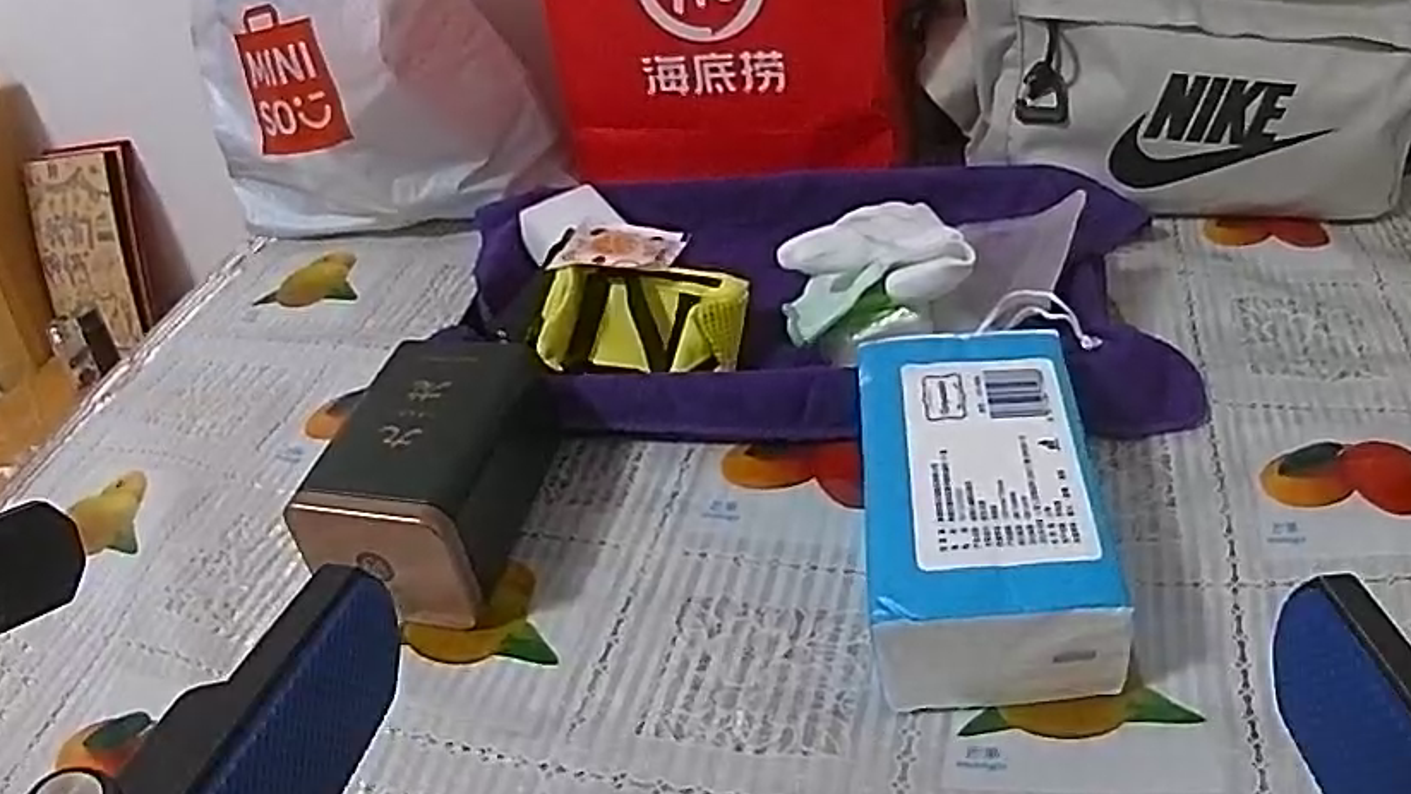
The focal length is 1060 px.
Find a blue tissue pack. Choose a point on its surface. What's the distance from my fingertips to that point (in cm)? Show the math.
Where the fingertips would meet: pixel (847, 567), depth: about 12.9 cm
Blue tissue pack: pixel (988, 501), depth: about 37.3 cm
Forward = object depth - fingertip depth = 37.3 - 12.9 = 24.4 cm
Right of the fingertips: about 5.3 cm
Down from the fingertips: about 4.5 cm
Straight-line distance = sqrt(forward^2 + right^2 + down^2) = sqrt(24.4^2 + 5.3^2 + 4.5^2) = 25.4 cm
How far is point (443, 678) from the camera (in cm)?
38.1
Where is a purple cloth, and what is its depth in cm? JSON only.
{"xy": [1151, 386], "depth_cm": 48.3}
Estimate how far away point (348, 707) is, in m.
0.10
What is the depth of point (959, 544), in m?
0.36
